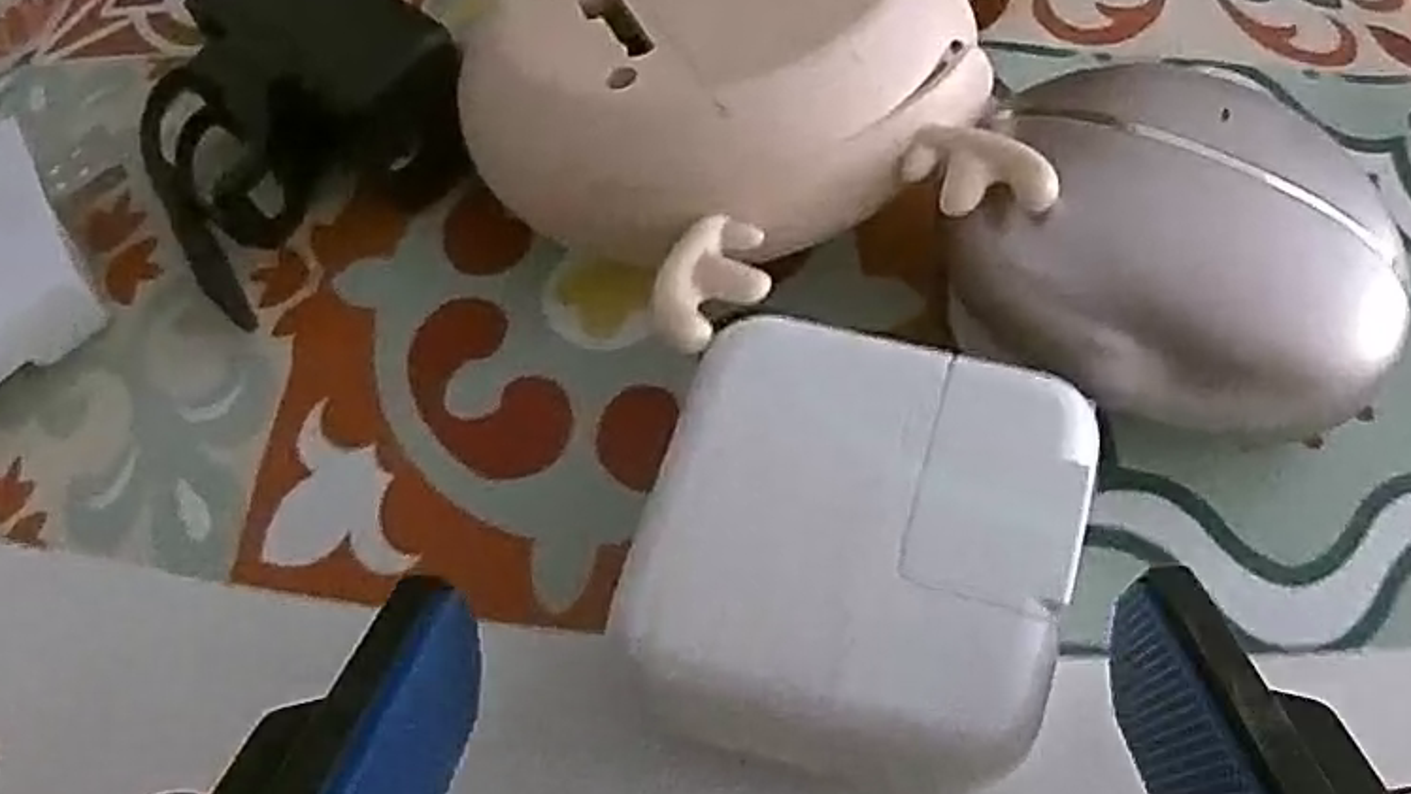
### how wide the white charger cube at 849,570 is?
That'd be about 4.1 centimeters.

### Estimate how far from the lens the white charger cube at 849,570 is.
I'd say 10.9 centimeters.

